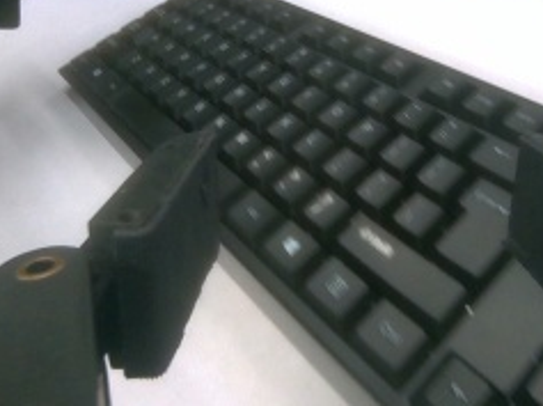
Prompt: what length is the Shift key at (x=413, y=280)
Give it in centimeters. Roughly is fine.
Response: 4 centimeters

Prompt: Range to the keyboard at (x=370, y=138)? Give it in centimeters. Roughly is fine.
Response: 21 centimeters

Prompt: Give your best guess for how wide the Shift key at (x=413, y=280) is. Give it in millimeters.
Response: 16 millimeters

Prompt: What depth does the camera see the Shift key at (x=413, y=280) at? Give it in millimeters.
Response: 160 millimeters

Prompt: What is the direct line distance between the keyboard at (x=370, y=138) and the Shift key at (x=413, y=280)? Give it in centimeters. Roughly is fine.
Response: 7 centimeters

